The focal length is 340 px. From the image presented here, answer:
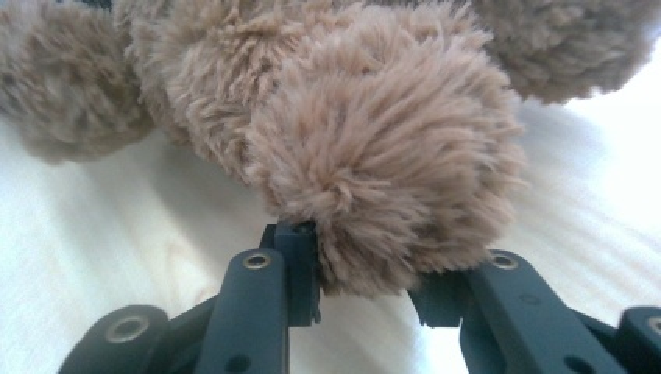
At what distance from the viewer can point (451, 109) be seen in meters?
0.07

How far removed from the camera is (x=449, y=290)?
0.08m

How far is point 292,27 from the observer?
0.08 metres

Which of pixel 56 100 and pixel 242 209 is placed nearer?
pixel 56 100

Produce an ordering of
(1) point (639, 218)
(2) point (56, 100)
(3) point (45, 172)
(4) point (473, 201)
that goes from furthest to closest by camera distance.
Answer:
1. (3) point (45, 172)
2. (1) point (639, 218)
3. (2) point (56, 100)
4. (4) point (473, 201)

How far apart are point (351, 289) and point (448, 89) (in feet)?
0.15

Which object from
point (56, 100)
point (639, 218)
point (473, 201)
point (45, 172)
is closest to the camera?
point (473, 201)

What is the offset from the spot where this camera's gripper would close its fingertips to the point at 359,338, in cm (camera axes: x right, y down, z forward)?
(0.2, 4.8, 0.8)

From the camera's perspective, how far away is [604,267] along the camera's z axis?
12.9 centimetres

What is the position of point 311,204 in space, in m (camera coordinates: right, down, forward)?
(-0.004, 0.004, 0.072)

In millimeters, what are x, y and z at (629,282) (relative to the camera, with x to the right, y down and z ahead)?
(111, 36, 125)

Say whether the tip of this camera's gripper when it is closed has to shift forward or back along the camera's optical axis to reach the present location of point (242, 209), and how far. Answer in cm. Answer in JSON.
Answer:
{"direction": "forward", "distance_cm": 5.0}

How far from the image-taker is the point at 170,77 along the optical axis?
97mm

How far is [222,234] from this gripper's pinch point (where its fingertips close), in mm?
74

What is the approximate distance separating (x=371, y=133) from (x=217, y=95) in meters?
0.05

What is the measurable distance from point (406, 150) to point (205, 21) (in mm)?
64

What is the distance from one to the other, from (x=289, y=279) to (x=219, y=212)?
101mm

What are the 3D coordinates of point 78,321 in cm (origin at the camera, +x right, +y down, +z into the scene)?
(-10.0, 5.4, 13.4)

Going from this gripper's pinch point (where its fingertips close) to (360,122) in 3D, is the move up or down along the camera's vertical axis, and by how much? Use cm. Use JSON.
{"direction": "up", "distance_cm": 2.0}

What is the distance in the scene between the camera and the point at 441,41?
2.77 inches

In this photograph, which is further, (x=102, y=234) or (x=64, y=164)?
(x=64, y=164)

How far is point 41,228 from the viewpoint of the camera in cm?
16.7

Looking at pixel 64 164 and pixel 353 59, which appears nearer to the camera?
pixel 353 59

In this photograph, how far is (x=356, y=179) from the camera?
69mm

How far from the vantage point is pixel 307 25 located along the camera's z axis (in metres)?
0.08

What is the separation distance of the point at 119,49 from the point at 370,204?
0.375 ft
